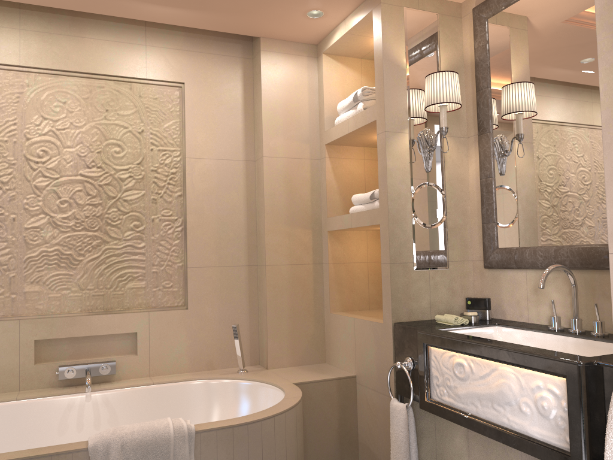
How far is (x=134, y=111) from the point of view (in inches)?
119

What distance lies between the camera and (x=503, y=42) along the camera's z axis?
8.23 feet

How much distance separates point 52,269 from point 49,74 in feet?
3.44

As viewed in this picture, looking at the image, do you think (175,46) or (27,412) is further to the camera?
(175,46)

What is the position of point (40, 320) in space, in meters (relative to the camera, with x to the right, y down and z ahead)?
(-1.38, 0.47, 2.75)

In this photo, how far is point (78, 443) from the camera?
1.89 metres

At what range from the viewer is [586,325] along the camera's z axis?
2125 millimetres

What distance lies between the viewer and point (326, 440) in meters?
2.77

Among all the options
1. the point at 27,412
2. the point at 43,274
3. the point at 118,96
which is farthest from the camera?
the point at 118,96

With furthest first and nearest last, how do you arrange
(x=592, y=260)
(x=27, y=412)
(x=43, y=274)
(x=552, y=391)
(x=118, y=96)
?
1. (x=118, y=96)
2. (x=43, y=274)
3. (x=27, y=412)
4. (x=592, y=260)
5. (x=552, y=391)

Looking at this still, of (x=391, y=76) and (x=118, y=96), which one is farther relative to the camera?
(x=118, y=96)

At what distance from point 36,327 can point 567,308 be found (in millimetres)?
2547

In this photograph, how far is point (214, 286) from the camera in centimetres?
312

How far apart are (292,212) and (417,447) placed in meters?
1.48

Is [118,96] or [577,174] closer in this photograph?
[577,174]

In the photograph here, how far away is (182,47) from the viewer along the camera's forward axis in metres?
3.13

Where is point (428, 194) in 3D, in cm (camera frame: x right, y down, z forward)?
(61, -18, 265)

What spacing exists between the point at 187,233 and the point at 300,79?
1.16 m

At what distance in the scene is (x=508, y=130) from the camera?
2479mm

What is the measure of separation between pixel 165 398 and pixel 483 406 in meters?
1.66

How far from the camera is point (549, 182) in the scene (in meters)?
2.27

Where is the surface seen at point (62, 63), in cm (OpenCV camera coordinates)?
(-132, -90, 287)

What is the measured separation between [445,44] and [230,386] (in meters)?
2.14
